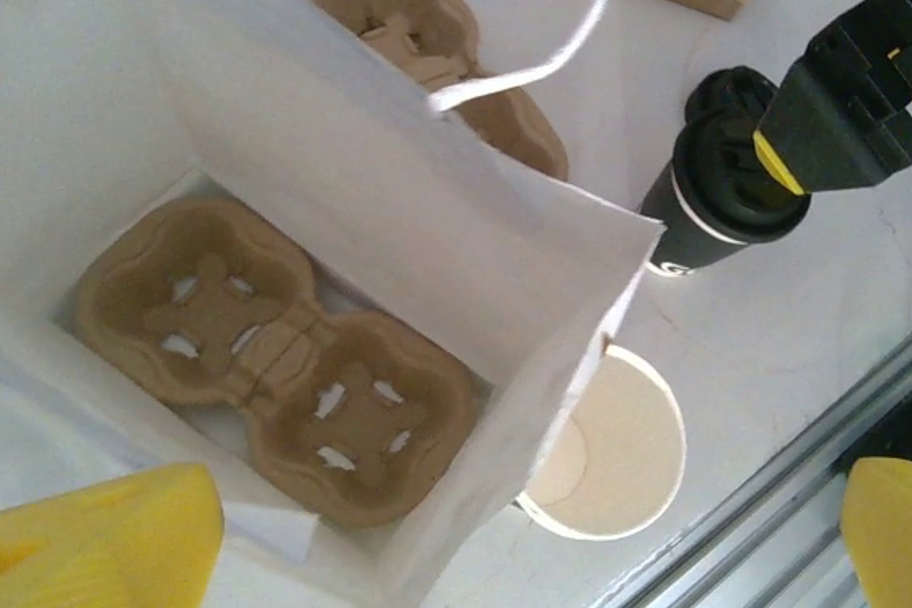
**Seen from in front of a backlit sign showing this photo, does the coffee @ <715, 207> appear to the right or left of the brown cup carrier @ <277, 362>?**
right

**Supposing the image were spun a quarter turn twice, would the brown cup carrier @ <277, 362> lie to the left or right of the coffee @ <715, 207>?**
right

